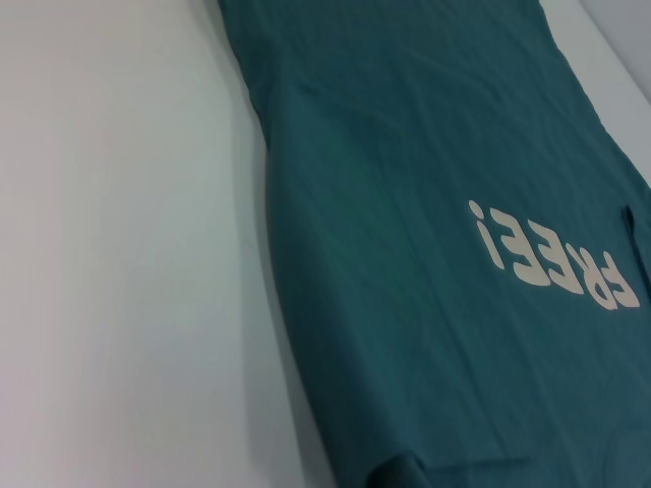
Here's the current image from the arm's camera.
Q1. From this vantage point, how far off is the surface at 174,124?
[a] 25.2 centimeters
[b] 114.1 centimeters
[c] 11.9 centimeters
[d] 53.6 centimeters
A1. a

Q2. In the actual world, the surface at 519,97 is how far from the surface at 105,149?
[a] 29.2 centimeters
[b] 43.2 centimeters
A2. b

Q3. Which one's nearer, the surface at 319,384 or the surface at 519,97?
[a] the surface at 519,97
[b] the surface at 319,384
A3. b

